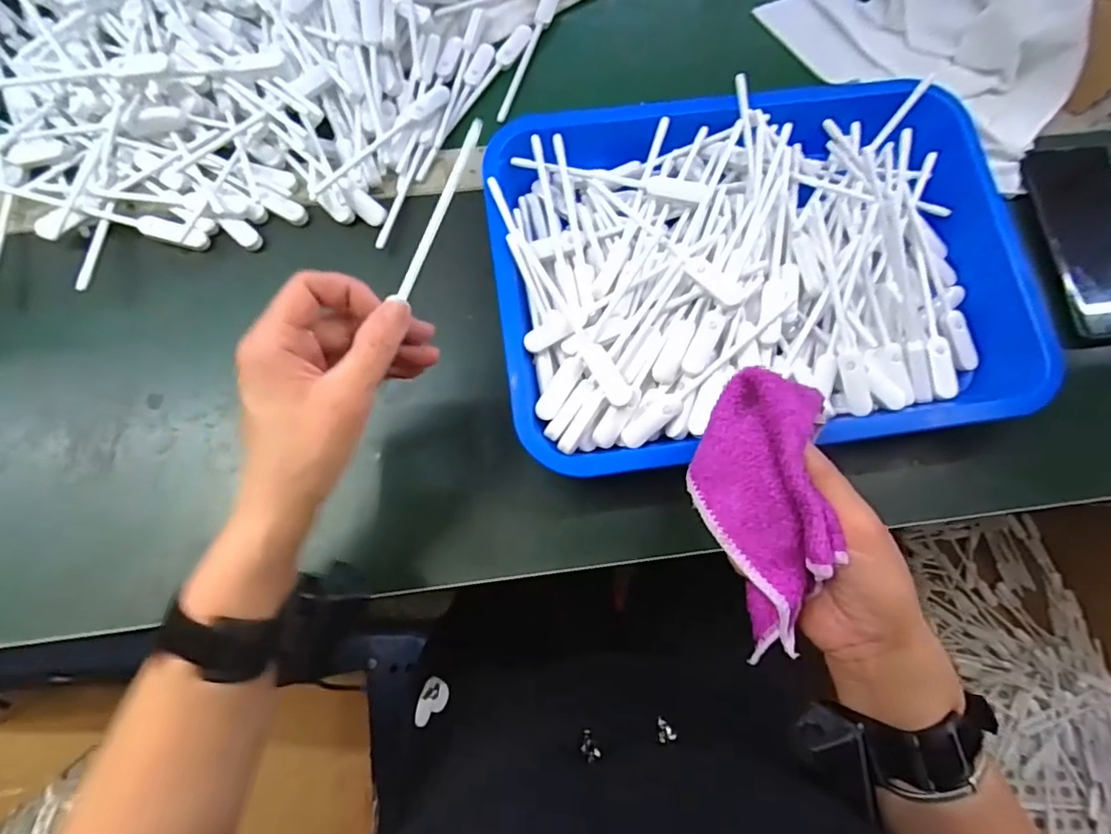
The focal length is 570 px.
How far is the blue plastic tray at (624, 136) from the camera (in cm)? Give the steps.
Edge pixels: (500, 325), (1027, 251)
Actual span: about 37.6 cm
Apparent span = sqrt((1027 - 500)^2 + (325 - 251)^2) = 532 px
Depth = focal length * actual span / apparent span = 570 * 37.6 / 532 = 40.3 cm
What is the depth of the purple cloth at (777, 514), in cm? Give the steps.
Edge pixels: (747, 367), (792, 658)
Actual span: about 15.9 cm
Apparent span = sqrt((792 - 747)^2 + (658 - 367)^2) = 294 px
Depth = focal length * actual span / apparent span = 570 * 15.9 / 294 = 30.8 cm
